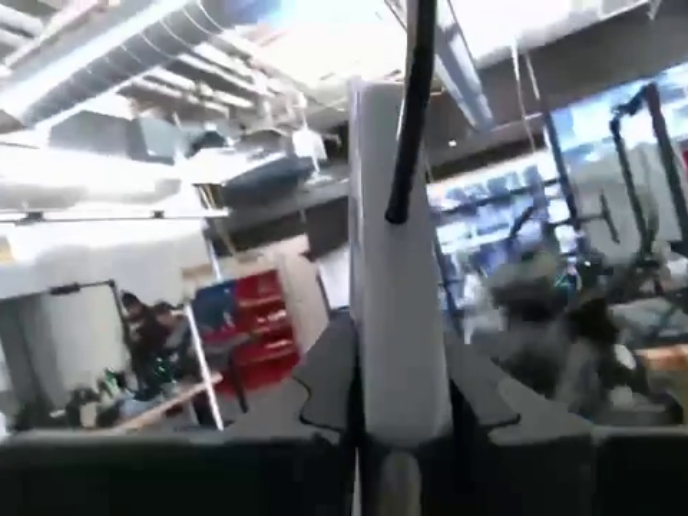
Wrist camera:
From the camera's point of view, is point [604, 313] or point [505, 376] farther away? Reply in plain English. Point [604, 313] sits farther back.
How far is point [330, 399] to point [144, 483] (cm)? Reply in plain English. Estimated: 3.5 cm.
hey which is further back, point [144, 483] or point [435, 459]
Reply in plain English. Point [435, 459] lies farther out.
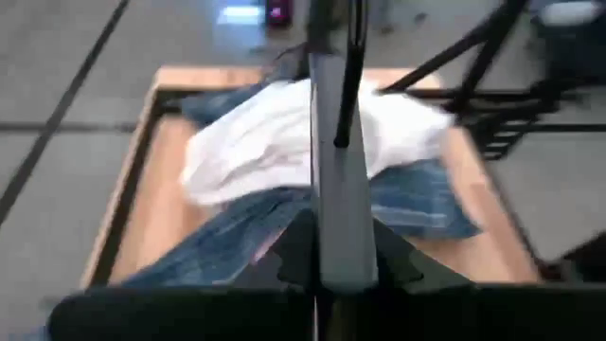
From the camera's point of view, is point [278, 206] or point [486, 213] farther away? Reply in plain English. Point [486, 213] sits farther back.
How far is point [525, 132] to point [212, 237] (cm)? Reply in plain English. Estimated: 85.9 cm.
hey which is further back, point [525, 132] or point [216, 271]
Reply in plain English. Point [525, 132] lies farther out.
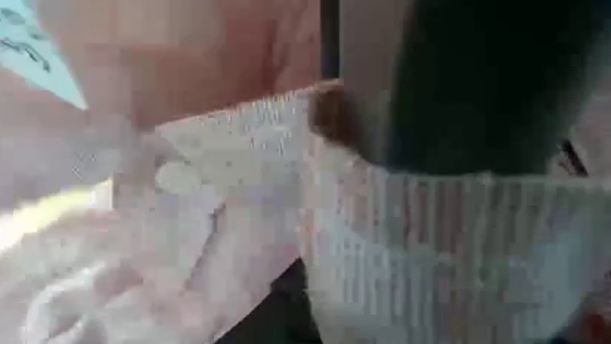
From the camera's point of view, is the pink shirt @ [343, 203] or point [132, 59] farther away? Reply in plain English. Point [132, 59] sits farther back.
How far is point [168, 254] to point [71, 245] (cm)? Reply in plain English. Estimated: 4.7 cm.
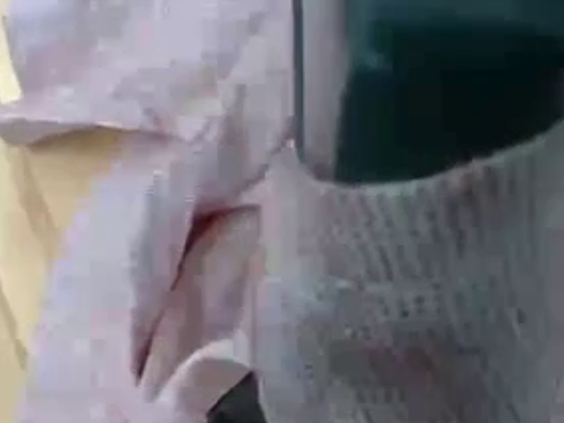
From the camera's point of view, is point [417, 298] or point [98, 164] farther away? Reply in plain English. Point [98, 164] sits farther back.
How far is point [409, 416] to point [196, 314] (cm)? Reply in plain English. Estimated: 17.5 cm.
